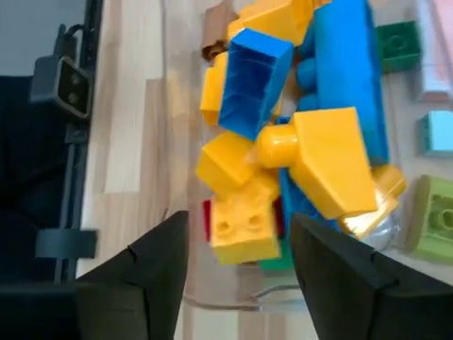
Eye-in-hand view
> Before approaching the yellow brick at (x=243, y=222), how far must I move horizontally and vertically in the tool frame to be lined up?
Right 11 mm; down 47 mm.
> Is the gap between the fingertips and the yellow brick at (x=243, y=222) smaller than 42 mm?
No.
